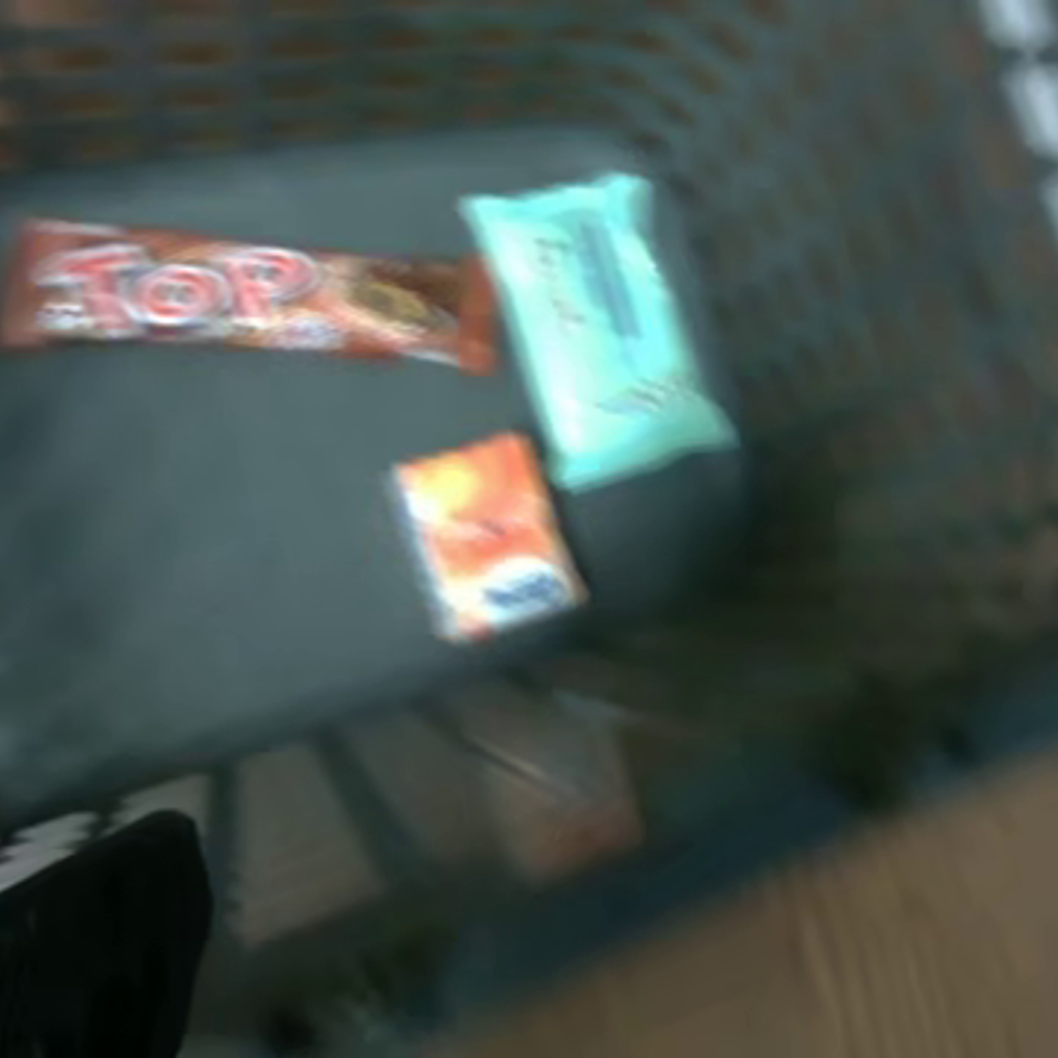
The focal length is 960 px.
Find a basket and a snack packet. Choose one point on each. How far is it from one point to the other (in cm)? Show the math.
Basket: at (63, 612), depth ≈ 34.3 cm
Snack packet: at (603, 351), depth ≈ 42.3 cm
Offset in the image plane ≈ 22.1 cm
Depth offset = 42.3 − 34.3 = 8.0 cm
Total distance = √(offset in the image plane² + depth offset²) = √(22.1² + 8.0²) = 23.5 cm
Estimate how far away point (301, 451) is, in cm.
38.1
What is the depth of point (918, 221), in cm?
32.6
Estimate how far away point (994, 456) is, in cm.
31.6
